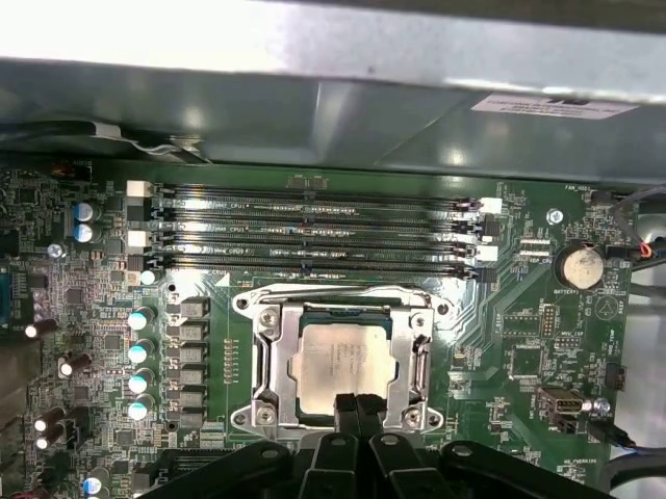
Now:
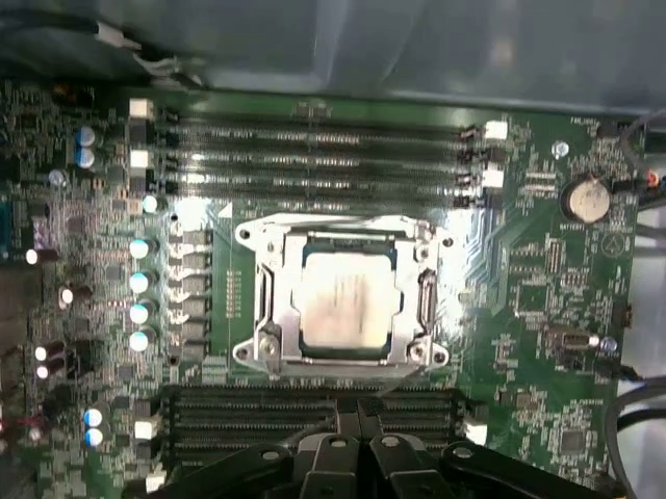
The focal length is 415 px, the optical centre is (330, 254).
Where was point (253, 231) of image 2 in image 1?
[250, 301]
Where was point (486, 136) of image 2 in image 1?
[481, 210]
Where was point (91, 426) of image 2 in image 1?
[90, 494]
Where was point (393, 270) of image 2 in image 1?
[389, 338]
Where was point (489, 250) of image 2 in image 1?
[484, 315]
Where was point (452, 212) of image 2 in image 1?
[447, 280]
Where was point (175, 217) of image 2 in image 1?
[173, 287]
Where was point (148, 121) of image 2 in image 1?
[145, 199]
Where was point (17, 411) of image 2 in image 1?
[16, 478]
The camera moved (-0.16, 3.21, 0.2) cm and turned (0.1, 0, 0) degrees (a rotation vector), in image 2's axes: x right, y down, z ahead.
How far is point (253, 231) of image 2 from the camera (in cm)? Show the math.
Same point in image 1: (250, 301)
Lens distortion: small
With the camera's turn undone = (250, 301) rotated by (-0.1, 0, 0) degrees = (250, 302)
Shift in y = 302 - 231 = 71 px
Pixels from centre = 302 - 254 = 48 px
Depth = (focal length * move down - pixels from centre * move ahead) / shift = (415 * 3.21 - 48 * 0.2) / 71 = (1332.15 - 9.6) / 71 = 1322.55 / 71 = 18.6 cm
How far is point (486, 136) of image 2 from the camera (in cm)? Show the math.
Same point in image 1: (481, 210)
Lens distortion: small
With the camera's turn undone = (481, 210) rotated by (-0.1, 0, 0) degrees = (481, 211)
Shift in y = 211 - 136 = 75 px
Pixels from centre = 211 - 254 = -43 px
Depth = (focal length * move down - pixels from centre * move ahead) / shift = (415 * 3.21 - (-43) * 0.2) / 75 = (1332.15 - (-8.6)) / 75 = 1340.75 / 75 = 17.9 cm
